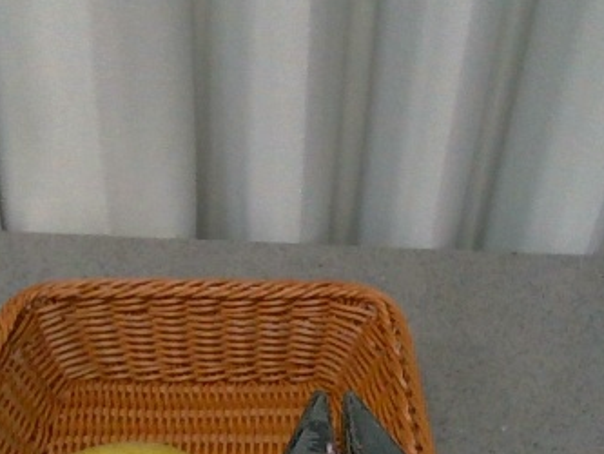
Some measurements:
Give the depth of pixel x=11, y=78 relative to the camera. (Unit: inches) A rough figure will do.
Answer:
approximately 22 in
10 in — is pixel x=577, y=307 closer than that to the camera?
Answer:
no
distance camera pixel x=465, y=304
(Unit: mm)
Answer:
approximately 572 mm
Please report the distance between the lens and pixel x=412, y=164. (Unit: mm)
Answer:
approximately 611 mm
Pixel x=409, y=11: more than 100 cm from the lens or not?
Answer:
no
